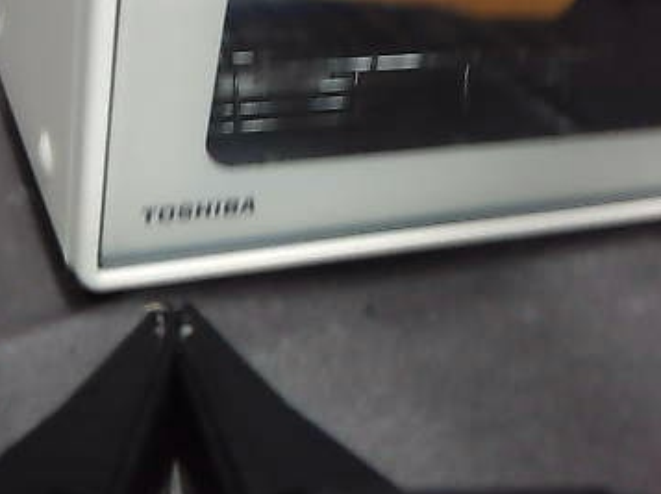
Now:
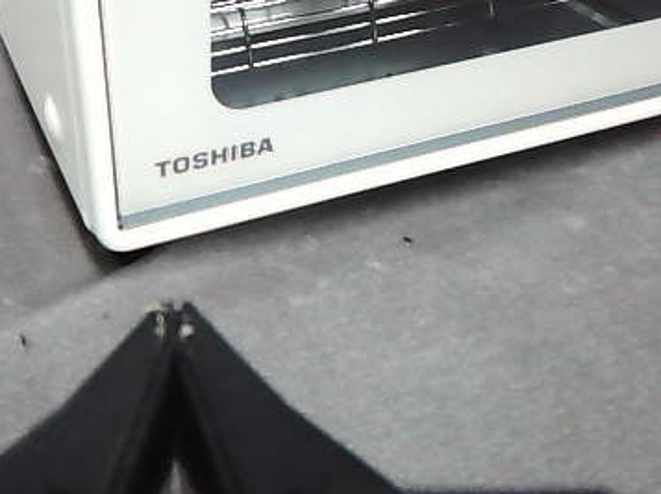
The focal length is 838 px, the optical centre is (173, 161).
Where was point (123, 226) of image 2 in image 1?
[102, 265]
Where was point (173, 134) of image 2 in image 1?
[163, 183]
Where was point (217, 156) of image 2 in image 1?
[202, 209]
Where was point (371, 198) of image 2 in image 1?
[339, 268]
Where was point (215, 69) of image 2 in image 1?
[212, 127]
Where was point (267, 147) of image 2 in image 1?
[249, 206]
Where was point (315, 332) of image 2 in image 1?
hidden
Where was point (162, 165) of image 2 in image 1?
[148, 211]
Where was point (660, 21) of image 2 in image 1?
[622, 134]
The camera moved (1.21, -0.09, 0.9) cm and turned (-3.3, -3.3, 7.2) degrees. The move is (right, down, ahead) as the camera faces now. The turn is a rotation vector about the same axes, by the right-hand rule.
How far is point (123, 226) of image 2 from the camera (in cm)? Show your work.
Match in image 1: (102, 265)
Lens distortion: small
Corrected for the turn = (102, 265) rotated by (3.3, 3.3, -7.2) degrees = (161, 221)
Shift in x = 161 - 123 = 38 px
Pixels from centre = 161 - 173 = -12 px
Depth = (focal length * move right - pixels from centre * move ahead) / shift = (838 * 1.21 - (-12) * 0.9) / 38 = (1013.98 - (-10.8)) / 38 = 1024.78 / 38 = 27.0 cm
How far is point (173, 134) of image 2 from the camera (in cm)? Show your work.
Match in image 1: (163, 183)
Lens distortion: small
Corrected for the turn = (163, 183) rotated by (3.3, 3.3, -7.2) degrees = (211, 133)
Shift in x = 211 - 173 = 38 px
Pixels from centre = 211 - 173 = 38 px
Depth = (focal length * move right - pixels from centre * move ahead) / shift = (838 * 1.21 - 38 * 0.9) / 38 = (1013.98 - 34.2) / 38 = 979.78 / 38 = 25.8 cm
